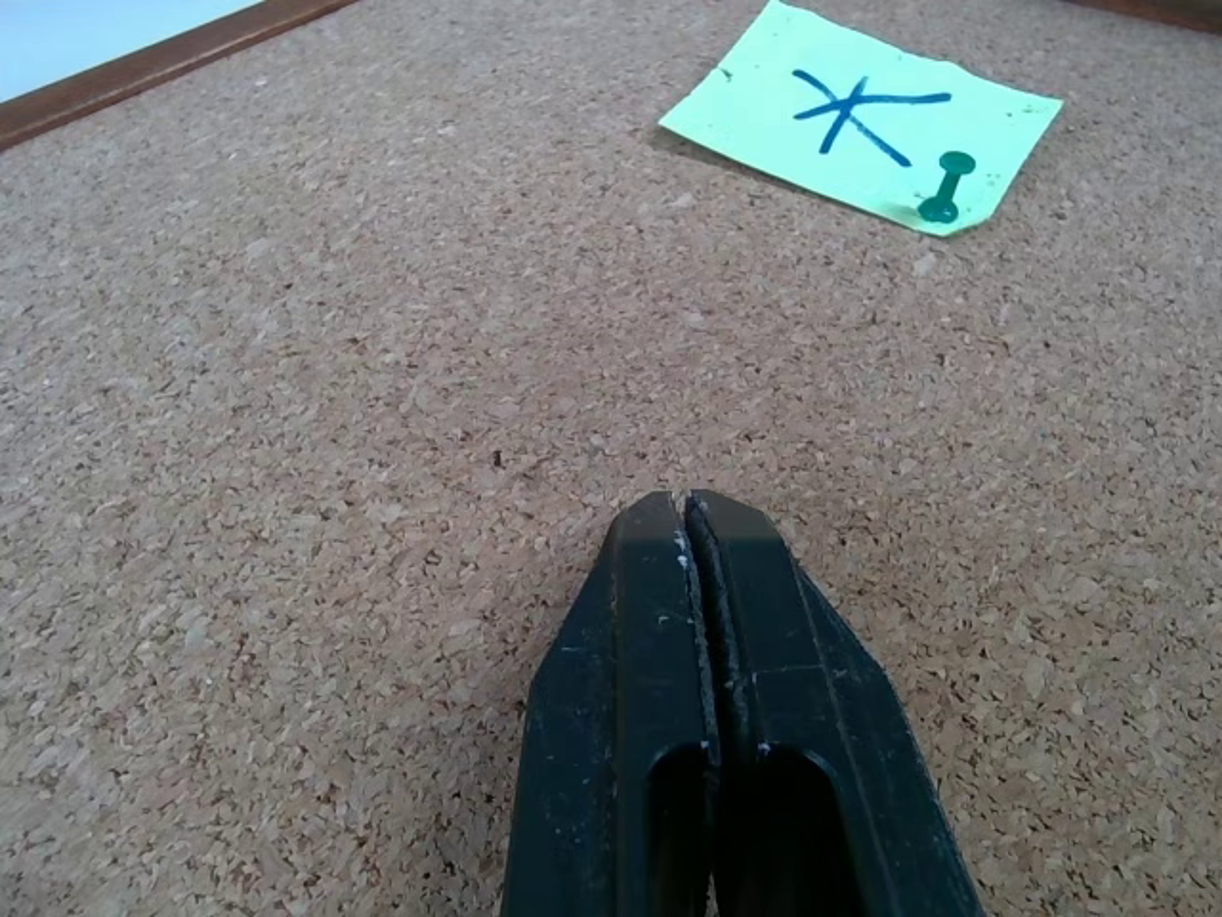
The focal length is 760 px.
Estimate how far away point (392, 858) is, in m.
0.085
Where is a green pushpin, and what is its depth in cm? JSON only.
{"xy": [940, 209], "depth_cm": 15.4}
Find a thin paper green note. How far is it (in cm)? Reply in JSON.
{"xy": [846, 115], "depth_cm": 17.5}
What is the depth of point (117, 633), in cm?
10.2
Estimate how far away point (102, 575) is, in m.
0.107
